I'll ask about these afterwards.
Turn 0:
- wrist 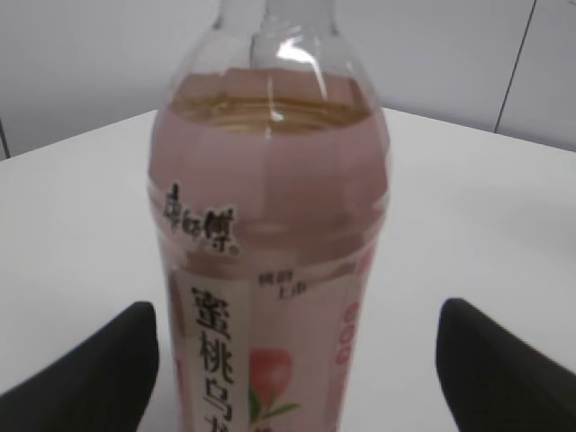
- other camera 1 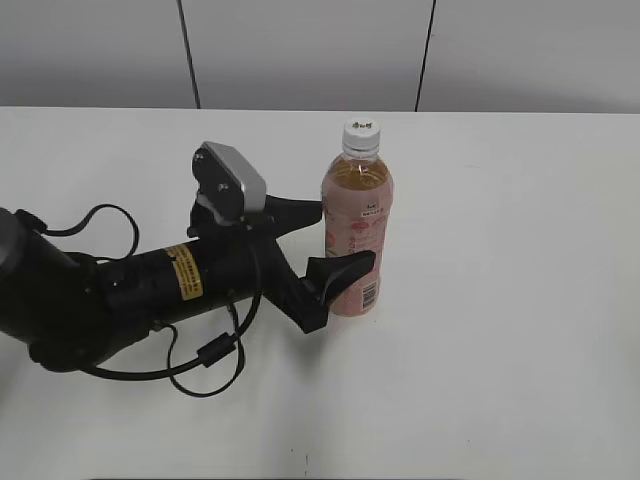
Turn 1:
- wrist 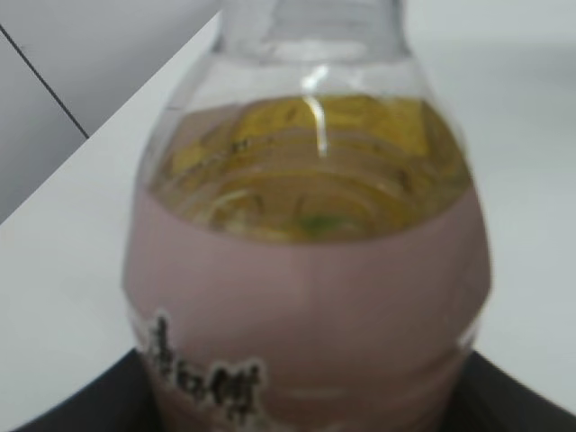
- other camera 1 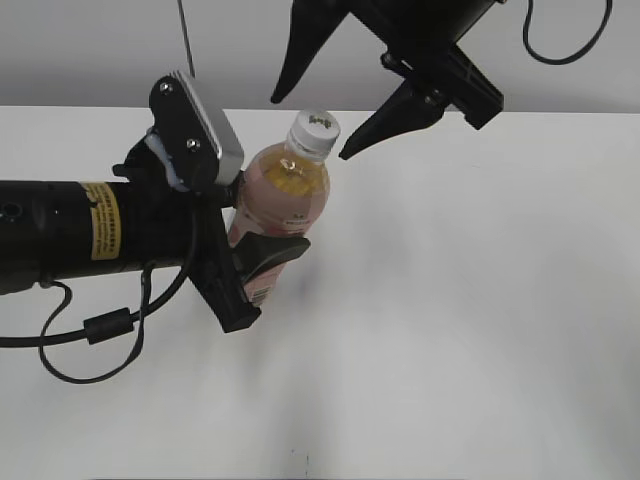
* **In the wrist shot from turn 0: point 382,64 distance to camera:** 68.7 cm
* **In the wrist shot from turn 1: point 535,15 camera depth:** 45.0 cm
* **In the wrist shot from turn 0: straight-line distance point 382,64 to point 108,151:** 44.8 cm
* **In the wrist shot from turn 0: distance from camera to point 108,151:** 41.5 cm
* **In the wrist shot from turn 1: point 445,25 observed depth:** 47.6 cm
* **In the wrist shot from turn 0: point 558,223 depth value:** 43.5 cm
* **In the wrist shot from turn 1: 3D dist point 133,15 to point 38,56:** 12.7 cm
